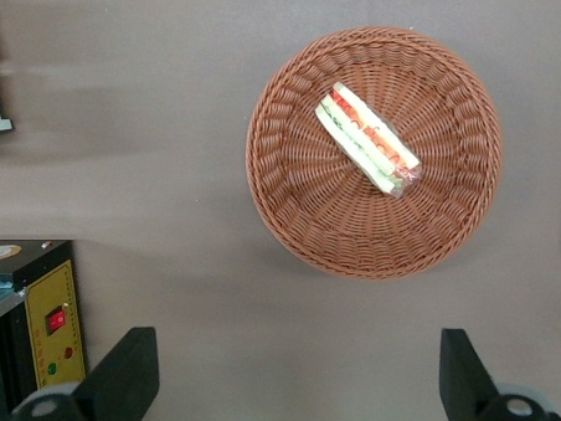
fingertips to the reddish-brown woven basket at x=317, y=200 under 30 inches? yes
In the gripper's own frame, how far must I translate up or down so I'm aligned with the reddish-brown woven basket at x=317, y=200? down: 1.8 inches
